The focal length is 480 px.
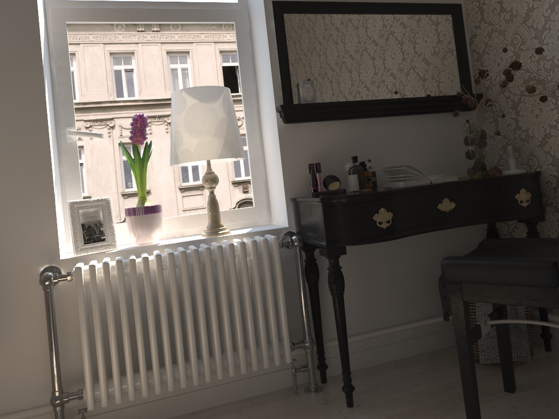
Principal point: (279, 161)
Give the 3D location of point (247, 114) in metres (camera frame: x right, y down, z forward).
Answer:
(-0.16, -0.23, 2.41)

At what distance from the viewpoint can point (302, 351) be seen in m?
2.14

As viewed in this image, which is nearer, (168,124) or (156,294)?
(156,294)

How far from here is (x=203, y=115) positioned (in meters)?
2.04

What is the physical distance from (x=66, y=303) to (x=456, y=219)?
1610 millimetres

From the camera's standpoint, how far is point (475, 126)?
2222 millimetres

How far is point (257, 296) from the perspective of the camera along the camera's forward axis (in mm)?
1949

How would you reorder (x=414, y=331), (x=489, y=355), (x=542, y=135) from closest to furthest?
1. (x=489, y=355)
2. (x=542, y=135)
3. (x=414, y=331)

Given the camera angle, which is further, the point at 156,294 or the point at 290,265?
the point at 290,265

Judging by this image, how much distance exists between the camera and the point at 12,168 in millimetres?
1853

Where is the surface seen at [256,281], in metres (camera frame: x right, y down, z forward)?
(-0.09, 0.49, 1.95)

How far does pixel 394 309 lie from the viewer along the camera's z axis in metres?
2.32

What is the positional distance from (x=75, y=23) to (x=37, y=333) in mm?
1336

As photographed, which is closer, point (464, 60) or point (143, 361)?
point (143, 361)

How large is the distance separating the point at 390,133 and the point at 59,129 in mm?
1551

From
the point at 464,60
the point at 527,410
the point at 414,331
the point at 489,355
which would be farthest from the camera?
the point at 464,60

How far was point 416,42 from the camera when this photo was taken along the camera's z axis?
2463 mm

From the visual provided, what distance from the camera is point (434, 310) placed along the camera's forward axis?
238 cm

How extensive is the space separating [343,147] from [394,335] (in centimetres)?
93

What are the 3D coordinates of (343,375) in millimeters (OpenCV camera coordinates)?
(250, 838, 1880)

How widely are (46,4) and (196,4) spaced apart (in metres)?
0.68

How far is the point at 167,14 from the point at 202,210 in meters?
0.96

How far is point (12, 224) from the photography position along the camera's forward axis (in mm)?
1837
